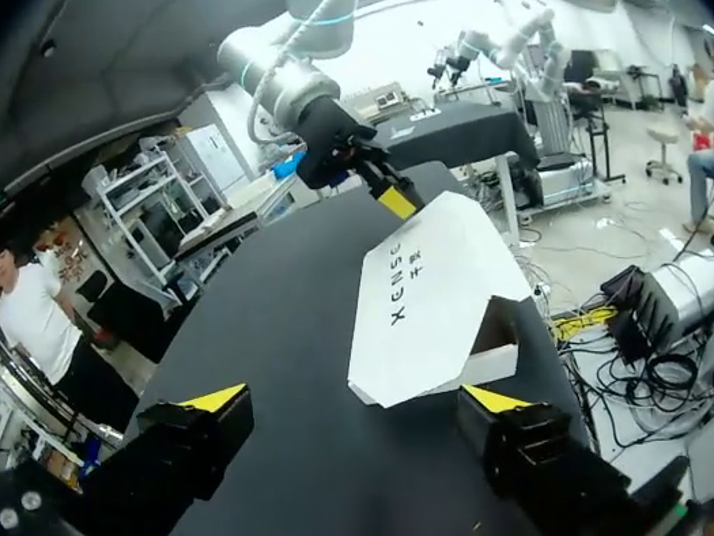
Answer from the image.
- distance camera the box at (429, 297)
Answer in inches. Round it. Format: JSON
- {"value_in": 9}
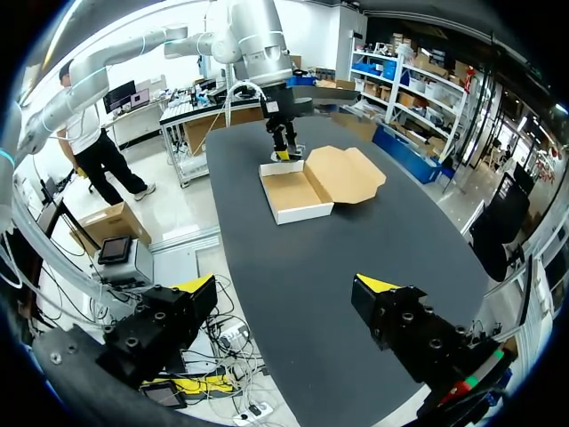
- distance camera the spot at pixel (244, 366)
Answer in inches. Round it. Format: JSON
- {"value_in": 28}
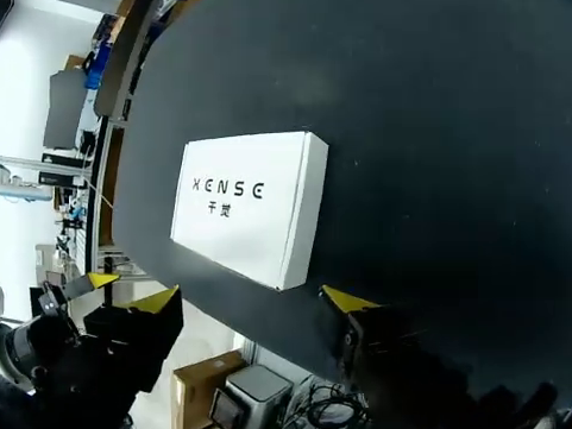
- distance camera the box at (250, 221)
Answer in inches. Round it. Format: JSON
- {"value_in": 9}
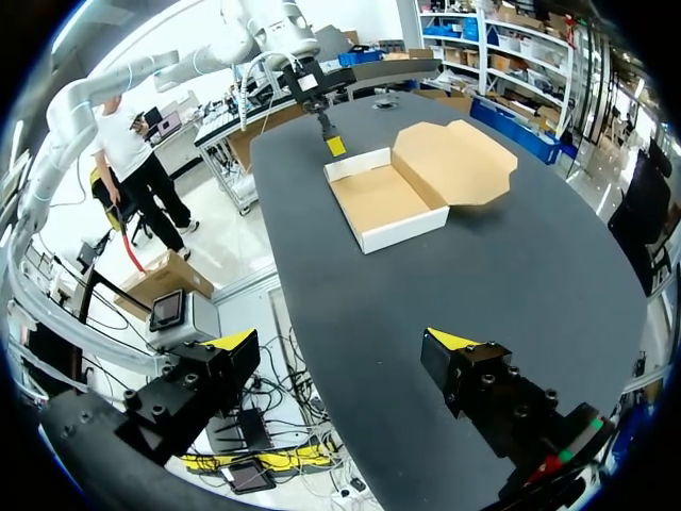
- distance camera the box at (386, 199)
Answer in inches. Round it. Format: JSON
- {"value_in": 15}
